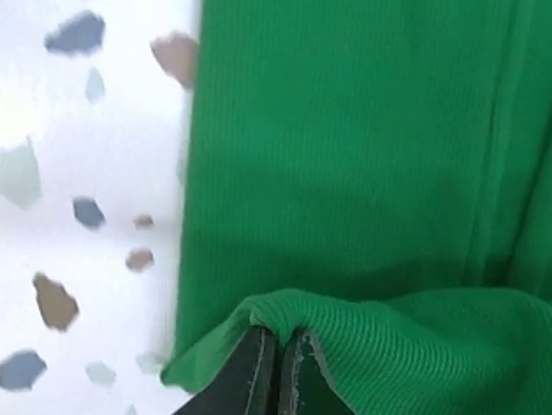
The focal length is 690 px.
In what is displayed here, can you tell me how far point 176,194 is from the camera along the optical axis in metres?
0.201

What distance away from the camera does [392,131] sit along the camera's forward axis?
0.196 meters

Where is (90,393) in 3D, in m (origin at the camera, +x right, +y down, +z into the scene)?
(-0.059, 0.059, 0.221)

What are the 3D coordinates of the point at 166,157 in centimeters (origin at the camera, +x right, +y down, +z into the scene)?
(-3.1, -1.4, 19.6)

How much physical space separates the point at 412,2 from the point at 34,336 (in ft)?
0.483

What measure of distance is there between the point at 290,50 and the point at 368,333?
0.079m

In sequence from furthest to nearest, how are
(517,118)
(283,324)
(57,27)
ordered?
(517,118) > (57,27) > (283,324)

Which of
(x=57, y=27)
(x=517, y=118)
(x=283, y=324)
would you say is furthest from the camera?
(x=517, y=118)

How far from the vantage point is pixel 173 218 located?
20.4cm

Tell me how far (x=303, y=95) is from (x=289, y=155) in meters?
0.017

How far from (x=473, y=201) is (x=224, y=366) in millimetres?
117

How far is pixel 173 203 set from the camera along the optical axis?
0.662 feet

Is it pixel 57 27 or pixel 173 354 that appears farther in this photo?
pixel 173 354

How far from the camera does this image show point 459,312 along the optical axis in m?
0.178

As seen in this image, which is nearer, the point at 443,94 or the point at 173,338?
the point at 443,94

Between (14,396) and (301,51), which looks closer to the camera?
(301,51)

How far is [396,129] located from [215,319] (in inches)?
3.07

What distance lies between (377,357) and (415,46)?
88 mm

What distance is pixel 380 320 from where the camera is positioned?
156 millimetres

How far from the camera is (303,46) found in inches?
7.30

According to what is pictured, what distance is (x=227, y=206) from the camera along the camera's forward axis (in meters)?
0.198

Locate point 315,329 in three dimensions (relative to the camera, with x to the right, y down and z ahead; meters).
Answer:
(0.009, 0.027, 0.149)

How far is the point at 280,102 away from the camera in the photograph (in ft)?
0.621
